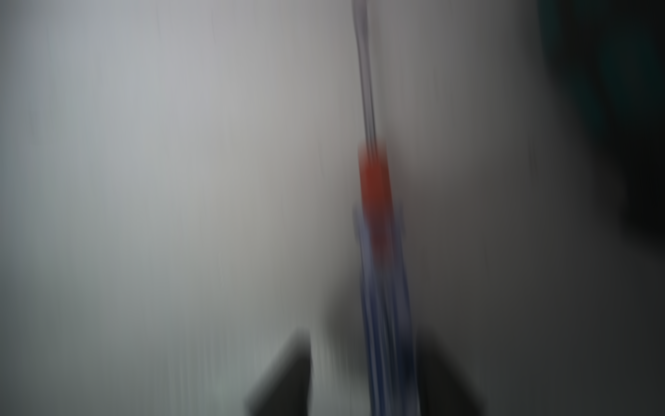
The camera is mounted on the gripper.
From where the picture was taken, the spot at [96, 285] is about 13.6 cm away.
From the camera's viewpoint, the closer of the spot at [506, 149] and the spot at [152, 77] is the spot at [506, 149].
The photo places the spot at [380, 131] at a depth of 10.4 cm.
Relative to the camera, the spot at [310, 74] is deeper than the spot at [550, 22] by 3.1 cm.
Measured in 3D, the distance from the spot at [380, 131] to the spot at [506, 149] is 5.1 cm.
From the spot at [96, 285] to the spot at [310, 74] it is 16.7 cm.
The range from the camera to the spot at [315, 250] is 11.0 cm.
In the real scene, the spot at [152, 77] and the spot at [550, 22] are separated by 18.4 cm, point to point.
